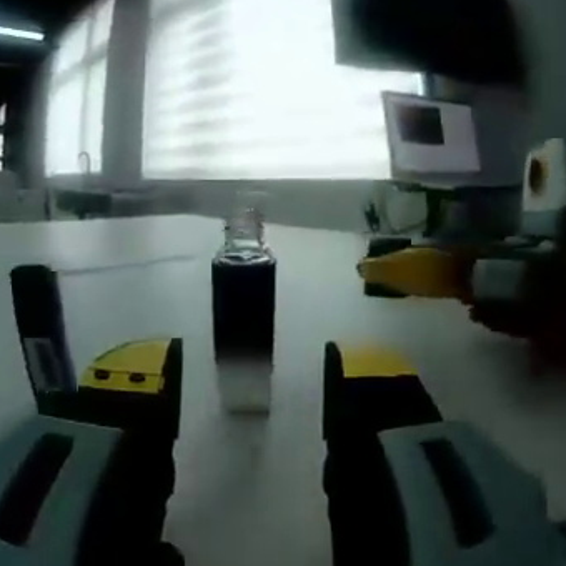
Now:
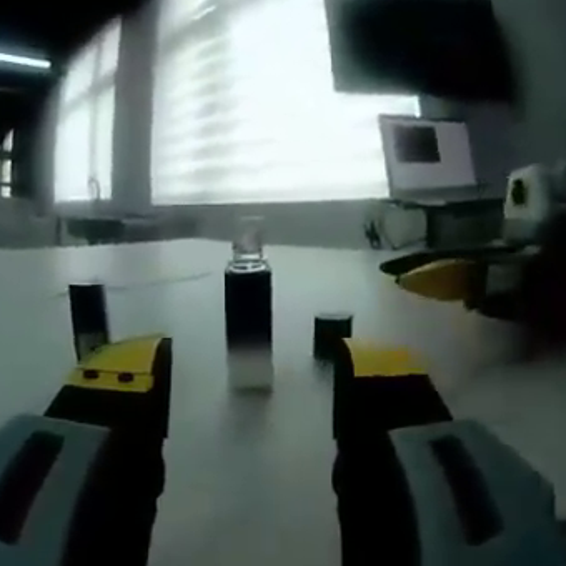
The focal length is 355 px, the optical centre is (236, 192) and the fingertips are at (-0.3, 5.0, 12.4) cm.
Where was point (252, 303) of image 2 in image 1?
[246, 297]
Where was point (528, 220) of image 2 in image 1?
[546, 209]
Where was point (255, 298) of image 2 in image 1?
[254, 294]
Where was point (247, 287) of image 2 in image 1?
[243, 280]
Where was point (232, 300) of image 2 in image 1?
[222, 293]
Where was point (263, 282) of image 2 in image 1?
[265, 274]
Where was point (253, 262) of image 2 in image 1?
[252, 251]
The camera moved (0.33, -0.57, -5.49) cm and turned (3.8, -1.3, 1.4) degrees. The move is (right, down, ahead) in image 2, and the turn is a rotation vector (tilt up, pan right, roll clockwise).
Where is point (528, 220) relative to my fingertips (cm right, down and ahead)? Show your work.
Match in image 1: (546, 209)
Lens distortion: too large to triangulate
Depth by eye ≈ 21.8 cm
Right of the camera ≈ 24.2 cm
Down from the camera ≈ 2.3 cm
Offset = (right, down, depth) - fingertips = (24.2, 2.3, 21.8) - (-0.3, 5.0, 12.4) = (24.5, -2.7, 9.4) cm
Would the fingertips close on that exact spot? no
